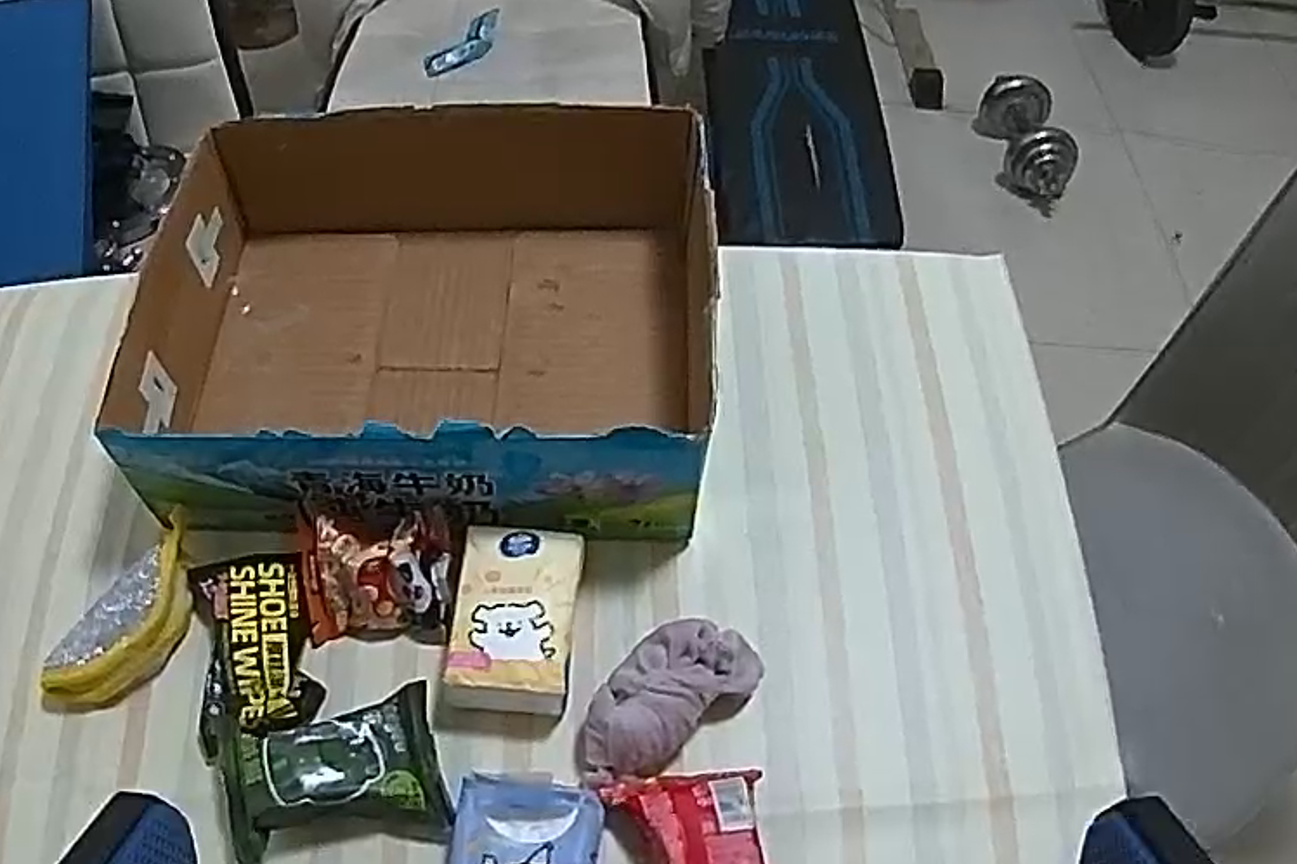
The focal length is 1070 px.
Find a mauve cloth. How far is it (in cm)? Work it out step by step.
Location: (670, 684)
Opposite edges: (575, 771), (738, 633)
Size in the image = sqrt((738 - 575)^2 + (771 - 633)^2) = 214 px
Real size ≈ 10.5 cm
Depth = focal length * real size / size in the image = 1070 * 10.5 / 214 = 52.5 cm
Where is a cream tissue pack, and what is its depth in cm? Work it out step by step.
Location: (514, 649)
Opposite edges: (499, 711), (520, 529)
Size in the image = sqrt((520 - 499)^2 + (711 - 529)^2) = 183 px
Real size ≈ 9.3 cm
Depth = focal length * real size / size in the image = 1070 * 9.3 / 183 = 54.4 cm
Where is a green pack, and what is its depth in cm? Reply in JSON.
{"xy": [332, 771], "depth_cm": 48.0}
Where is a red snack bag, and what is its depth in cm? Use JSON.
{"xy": [378, 571], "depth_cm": 53.9}
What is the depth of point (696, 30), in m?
1.469
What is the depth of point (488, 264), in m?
0.680
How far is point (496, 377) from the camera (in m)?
0.635
